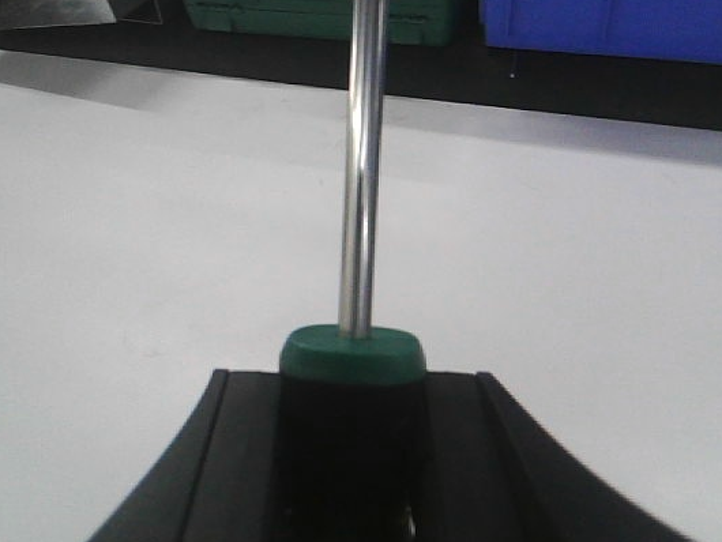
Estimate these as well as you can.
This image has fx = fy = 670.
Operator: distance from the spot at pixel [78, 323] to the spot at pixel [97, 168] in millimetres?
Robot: 231 millimeters.
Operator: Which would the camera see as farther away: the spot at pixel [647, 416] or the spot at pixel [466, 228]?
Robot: The spot at pixel [466, 228].
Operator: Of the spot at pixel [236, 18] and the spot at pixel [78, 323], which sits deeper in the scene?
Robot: The spot at pixel [236, 18].
